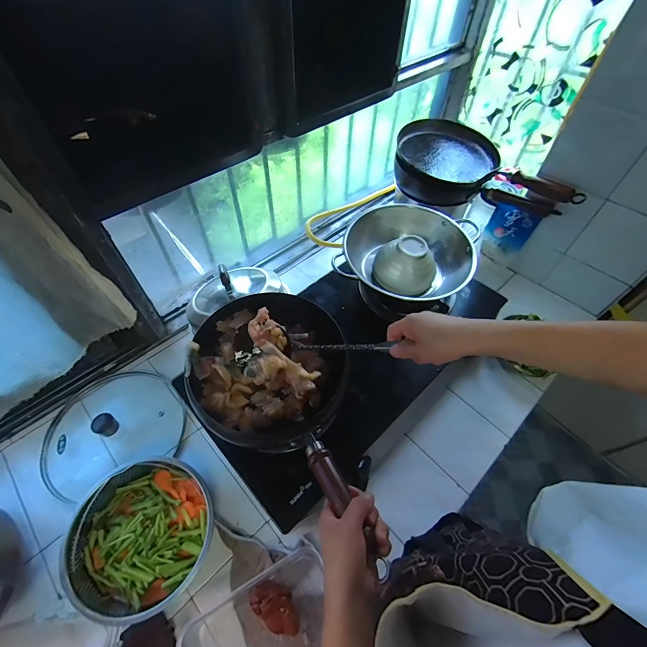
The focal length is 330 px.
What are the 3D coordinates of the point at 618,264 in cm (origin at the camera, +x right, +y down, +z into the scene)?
(66.0, -13.2, 74.5)

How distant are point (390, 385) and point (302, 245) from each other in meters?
0.508

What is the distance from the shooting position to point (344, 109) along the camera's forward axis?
0.810 meters

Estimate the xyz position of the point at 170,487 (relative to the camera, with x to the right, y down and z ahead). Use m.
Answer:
(-0.269, 0.288, 0.584)

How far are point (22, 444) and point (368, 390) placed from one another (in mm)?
683

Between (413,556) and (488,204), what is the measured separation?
2.635 ft

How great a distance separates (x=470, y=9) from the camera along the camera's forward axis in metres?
0.895

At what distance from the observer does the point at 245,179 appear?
0.796 meters

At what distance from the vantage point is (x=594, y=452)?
1.327 metres

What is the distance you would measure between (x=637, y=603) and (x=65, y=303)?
757 mm

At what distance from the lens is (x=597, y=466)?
4.325 ft

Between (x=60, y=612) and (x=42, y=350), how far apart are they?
407mm

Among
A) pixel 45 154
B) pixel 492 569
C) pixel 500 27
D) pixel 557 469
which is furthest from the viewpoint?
pixel 557 469

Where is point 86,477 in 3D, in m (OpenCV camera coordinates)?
(-0.467, 0.303, 0.657)

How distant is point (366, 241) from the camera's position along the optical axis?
0.740 metres

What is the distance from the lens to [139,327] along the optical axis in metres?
0.712

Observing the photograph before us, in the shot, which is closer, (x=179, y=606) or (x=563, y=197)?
(x=179, y=606)

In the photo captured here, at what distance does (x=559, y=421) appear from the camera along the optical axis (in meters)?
1.359

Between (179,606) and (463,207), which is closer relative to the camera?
(179,606)

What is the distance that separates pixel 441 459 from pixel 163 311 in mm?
696

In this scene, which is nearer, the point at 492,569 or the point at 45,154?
the point at 492,569

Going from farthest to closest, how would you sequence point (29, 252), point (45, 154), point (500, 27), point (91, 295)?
point (500, 27)
point (91, 295)
point (29, 252)
point (45, 154)

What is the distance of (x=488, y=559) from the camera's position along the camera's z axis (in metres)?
0.288
